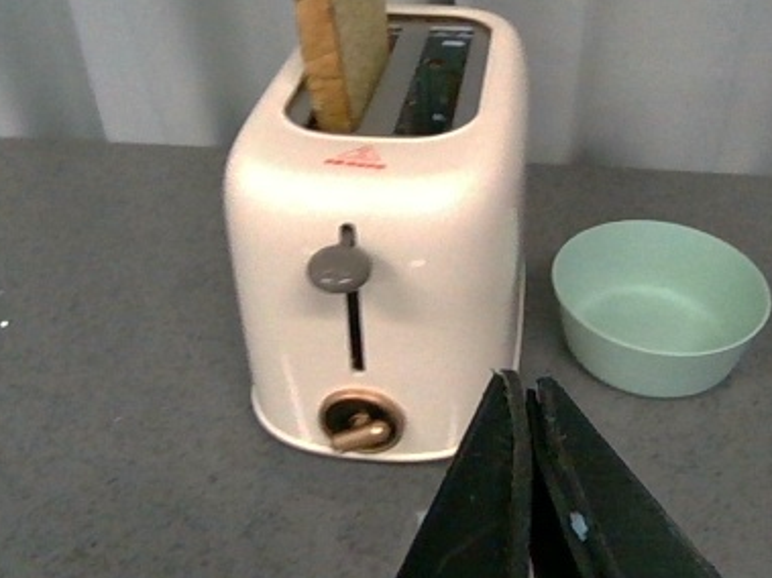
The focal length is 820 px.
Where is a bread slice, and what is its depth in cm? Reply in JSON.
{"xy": [339, 11], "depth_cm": 35.4}
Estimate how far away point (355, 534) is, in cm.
36.7
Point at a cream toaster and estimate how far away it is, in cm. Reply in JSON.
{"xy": [375, 245], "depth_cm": 31.2}
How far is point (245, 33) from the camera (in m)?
0.64
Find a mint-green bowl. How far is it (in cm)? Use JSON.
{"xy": [660, 306], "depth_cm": 50.6}
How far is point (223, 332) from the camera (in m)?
0.48
